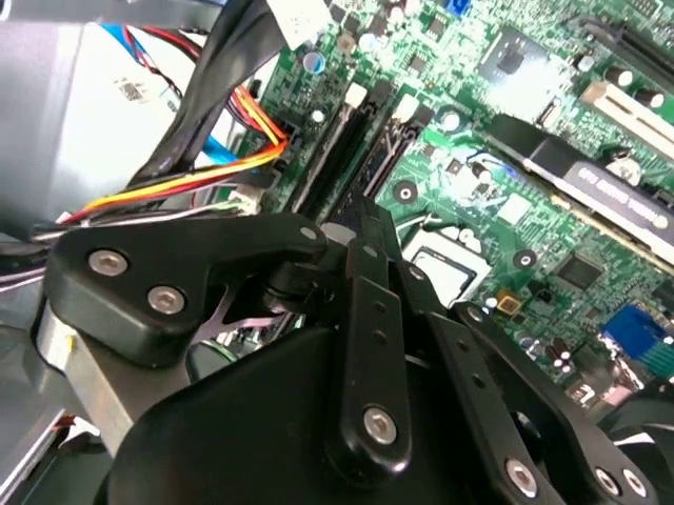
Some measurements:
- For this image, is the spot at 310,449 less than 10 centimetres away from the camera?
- Yes.
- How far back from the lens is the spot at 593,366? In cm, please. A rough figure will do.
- 23 centimetres.
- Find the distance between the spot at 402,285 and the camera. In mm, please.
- 122 millimetres.
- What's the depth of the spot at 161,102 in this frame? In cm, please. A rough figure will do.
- 15 centimetres.
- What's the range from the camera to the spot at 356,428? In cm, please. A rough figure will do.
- 6 centimetres.
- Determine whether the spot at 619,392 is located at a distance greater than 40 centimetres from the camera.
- No.
